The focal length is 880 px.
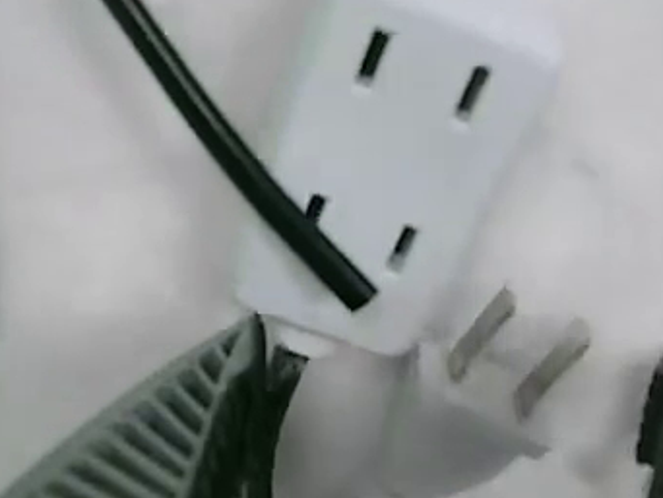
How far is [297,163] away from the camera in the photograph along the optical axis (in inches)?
4.62

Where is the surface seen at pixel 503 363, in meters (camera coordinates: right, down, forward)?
(0.026, 0.018, 0.139)

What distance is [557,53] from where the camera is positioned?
0.112m

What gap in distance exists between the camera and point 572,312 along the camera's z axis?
136 millimetres

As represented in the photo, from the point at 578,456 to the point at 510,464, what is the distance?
0.017 meters

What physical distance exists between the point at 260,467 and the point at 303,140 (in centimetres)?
5.5

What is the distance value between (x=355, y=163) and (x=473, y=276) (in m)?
0.028

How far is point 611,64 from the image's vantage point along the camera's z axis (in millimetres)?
118

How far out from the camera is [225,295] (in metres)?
0.133

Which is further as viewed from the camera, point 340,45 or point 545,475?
point 545,475

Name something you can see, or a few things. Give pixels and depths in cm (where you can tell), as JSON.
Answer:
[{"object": "black cable", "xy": [187, 95]}, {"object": "white two-prong plug", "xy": [446, 433], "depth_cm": 13.7}, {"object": "white outlet block", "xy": [408, 140], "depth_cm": 11.6}]

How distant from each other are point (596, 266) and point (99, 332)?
7.6cm

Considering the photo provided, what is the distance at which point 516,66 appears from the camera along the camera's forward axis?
0.364ft

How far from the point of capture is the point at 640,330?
13.8cm

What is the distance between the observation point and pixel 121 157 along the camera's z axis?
123 mm

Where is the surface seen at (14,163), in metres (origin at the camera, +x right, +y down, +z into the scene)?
(-0.045, -0.012, 0.123)
